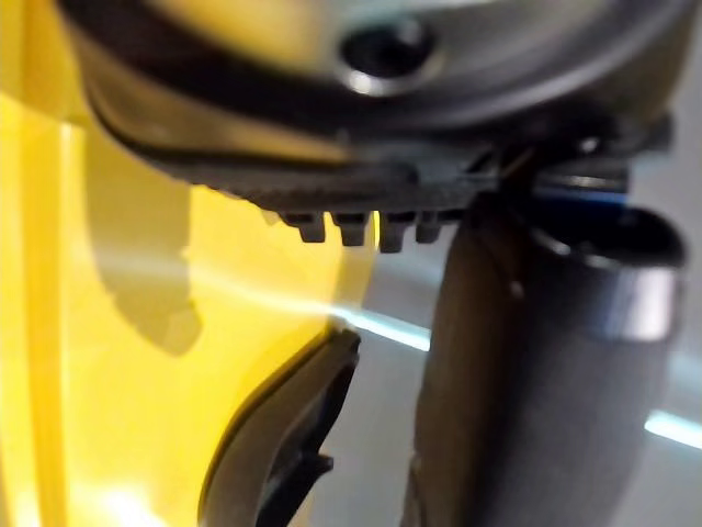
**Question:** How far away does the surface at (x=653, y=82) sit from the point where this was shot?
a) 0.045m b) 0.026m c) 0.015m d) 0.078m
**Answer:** a)

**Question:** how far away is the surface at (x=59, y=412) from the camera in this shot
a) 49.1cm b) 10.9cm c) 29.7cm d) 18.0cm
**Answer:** b)

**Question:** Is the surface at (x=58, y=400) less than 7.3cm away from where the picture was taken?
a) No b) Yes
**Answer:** a)

